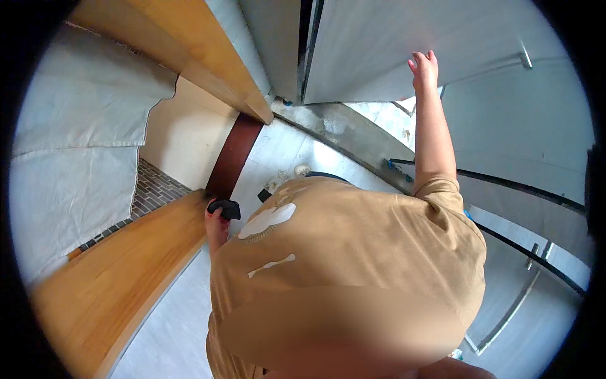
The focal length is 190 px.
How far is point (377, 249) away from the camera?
0.594 ft

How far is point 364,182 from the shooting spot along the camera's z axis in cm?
129.5

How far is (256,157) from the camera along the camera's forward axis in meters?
1.24

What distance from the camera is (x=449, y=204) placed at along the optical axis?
214 mm

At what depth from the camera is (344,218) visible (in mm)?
216

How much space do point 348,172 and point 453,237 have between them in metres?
1.15

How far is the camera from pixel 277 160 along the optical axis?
1270 mm

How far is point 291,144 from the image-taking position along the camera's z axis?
1255 mm

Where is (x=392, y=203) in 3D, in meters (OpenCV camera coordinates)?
(0.108, 0.013, 0.222)

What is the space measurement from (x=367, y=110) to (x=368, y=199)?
101.5 cm

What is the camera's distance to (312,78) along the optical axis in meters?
0.57

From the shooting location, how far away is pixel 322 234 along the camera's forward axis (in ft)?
0.70

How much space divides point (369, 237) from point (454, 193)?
176 millimetres

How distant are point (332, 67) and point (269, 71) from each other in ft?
1.20

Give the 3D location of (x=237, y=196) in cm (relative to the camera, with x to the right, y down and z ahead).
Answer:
(-47.1, 2.0, 129.1)

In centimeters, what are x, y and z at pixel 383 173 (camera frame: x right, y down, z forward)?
(50.3, -12.6, 116.3)

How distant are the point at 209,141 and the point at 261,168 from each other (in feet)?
1.59
